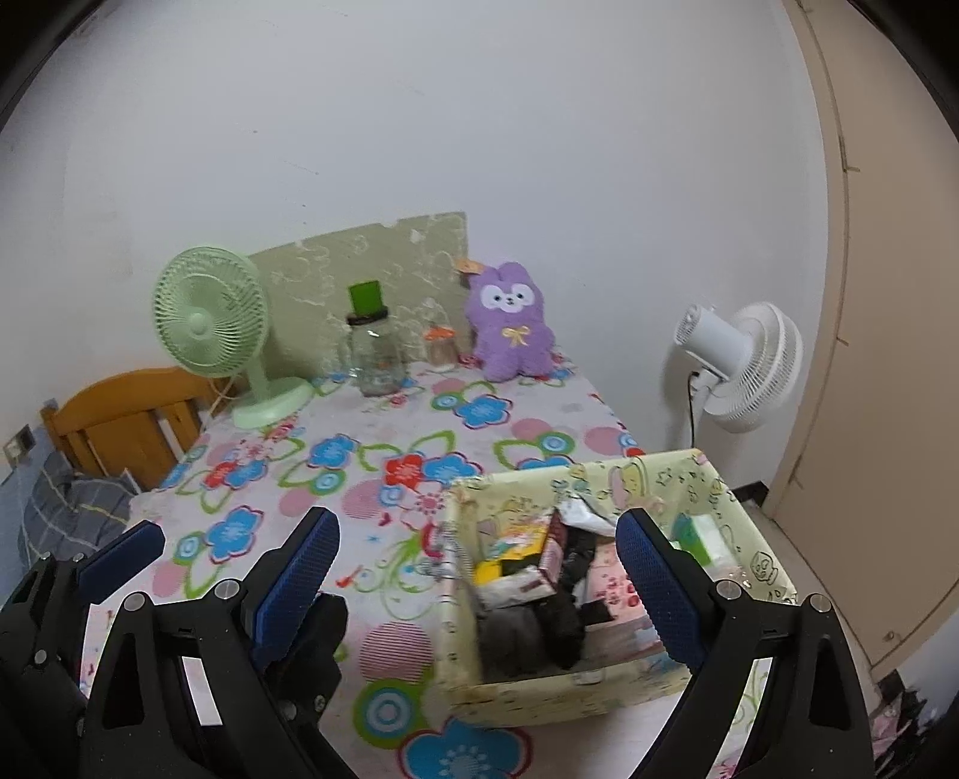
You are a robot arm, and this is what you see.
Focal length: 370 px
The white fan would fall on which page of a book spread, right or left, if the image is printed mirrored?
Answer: Left
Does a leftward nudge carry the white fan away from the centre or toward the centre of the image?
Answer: Toward the centre
